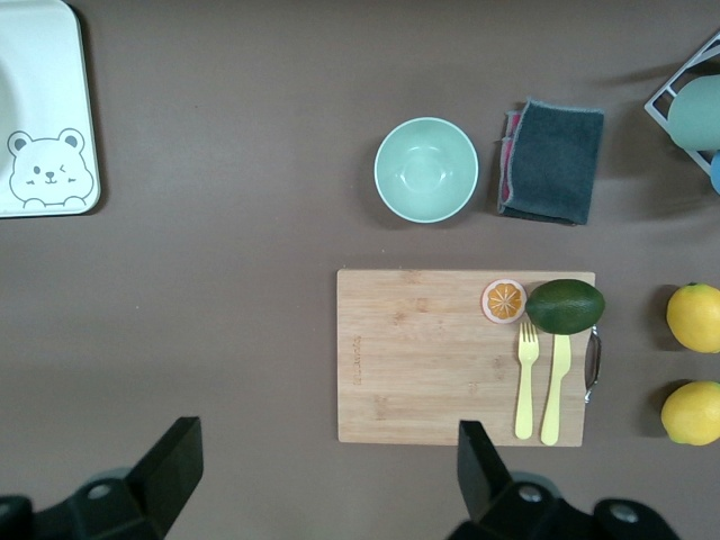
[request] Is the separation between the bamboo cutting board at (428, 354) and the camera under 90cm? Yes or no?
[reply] yes
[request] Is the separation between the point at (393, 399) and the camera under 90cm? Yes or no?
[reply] yes
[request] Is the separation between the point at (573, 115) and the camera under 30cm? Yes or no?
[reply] no
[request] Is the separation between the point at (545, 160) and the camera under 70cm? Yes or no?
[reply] yes
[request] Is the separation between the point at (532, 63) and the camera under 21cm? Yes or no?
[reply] no
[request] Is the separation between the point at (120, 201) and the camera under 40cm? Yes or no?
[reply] no
